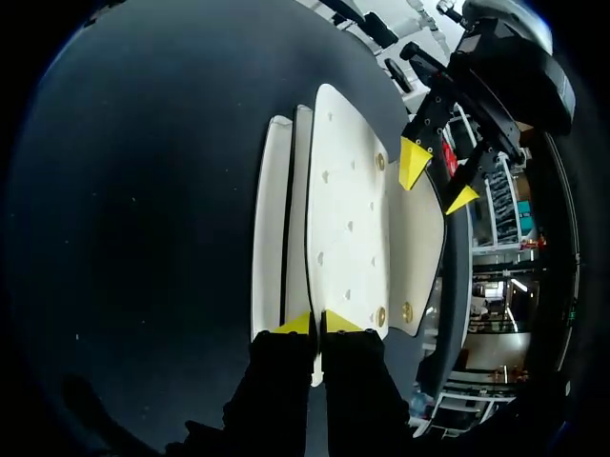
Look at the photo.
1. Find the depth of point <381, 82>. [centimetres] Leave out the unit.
38.1
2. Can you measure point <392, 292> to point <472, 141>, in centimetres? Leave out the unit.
326.1
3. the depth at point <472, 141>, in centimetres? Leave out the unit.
205.8
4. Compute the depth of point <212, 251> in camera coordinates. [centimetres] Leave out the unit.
11.8
